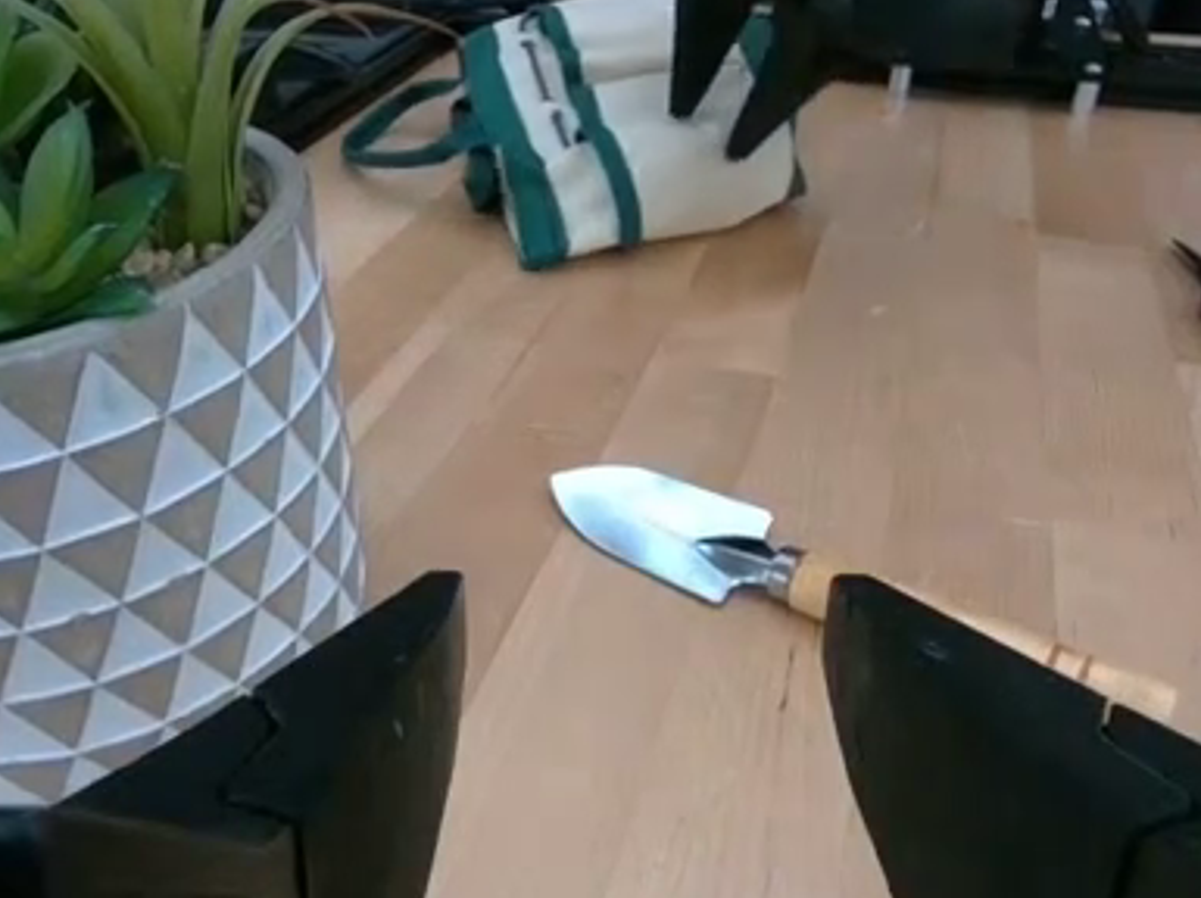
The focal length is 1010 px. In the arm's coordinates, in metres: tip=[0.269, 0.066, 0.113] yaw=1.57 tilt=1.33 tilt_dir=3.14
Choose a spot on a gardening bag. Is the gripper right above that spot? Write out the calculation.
Gardening bag: pixel (603, 101)
Going straight down, the gripper lands: below the picture
Error right in the picture: about 0.013 m
Error up in the picture: about 0.359 m
Picture right, in the arm's axes = (cos(yaw), sin(yaw)) = (cos(1.57), sin(1.57)) = (0.001, 1.000)
Picture up, in the arm's axes = (-sin(yaw), cos(yaw)) = (-1.000, 0.001)
Move = error right * picture right + error up * picture up = 0.013 * (0.001, 1.000) + 0.359 * (-1.000, 0.001) = (-0.359, 0.013) m
Goal = tip + move = (0.269, 0.066) + (-0.359, 0.013) = (-0.090, 0.079) m
Length of the move = sqrt((-0.359)^2 + 0.013^2) = 0.359 m
Lined up (within 0.02 m)? 0.359 >= 0.02, so no
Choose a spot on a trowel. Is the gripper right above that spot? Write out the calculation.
Trowel: pixel (697, 531)
Going straight down, the gripper lands: below the picture
Error right in the picture: about 0.035 m
Error up in the picture: about 0.155 m
Picture right, in the arm's axes = (cos(yaw), sin(yaw)) = (cos(1.57), sin(1.57)) = (0.001, 1.000)
Picture up, in the arm's axes = (-sin(yaw), cos(yaw)) = (-1.000, 0.001)
Move = error right * picture right + error up * picture up = 0.035 * (0.001, 1.000) + 0.155 * (-1.000, 0.001) = (-0.155, 0.035) m
Goal = tip + move = (0.269, 0.066) + (-0.155, 0.035) = (0.114, 0.101) m
Length of the move = sqrt((-0.155)^2 + 0.035^2) = 0.159 m
Lined up (within 0.02 m)? 0.159 >= 0.02, so no
